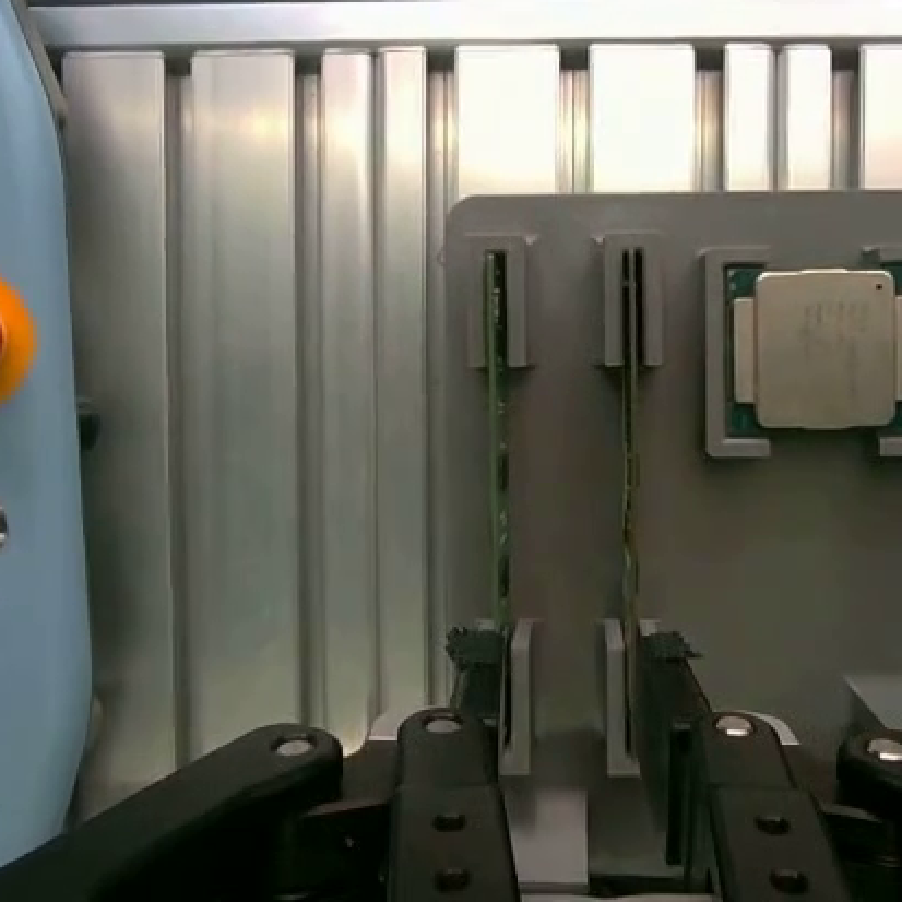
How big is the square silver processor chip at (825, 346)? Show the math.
Real size ≈ 4.3 cm
Opposite edges: (825, 271), (825, 429)
Size in the image = 429 - 271 = 158 px
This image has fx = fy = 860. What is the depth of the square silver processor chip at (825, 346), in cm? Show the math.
Distance = focal length * real size / size in the image = 860 * 4.3 / 158 = 23.4 cm
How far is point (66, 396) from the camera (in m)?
0.227
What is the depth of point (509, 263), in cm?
22.8
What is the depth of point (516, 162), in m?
0.254
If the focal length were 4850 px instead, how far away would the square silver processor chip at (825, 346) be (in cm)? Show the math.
Distance = focal length * real size / size in the image = 4850 * 4.3 / 158 = 132.0 cm
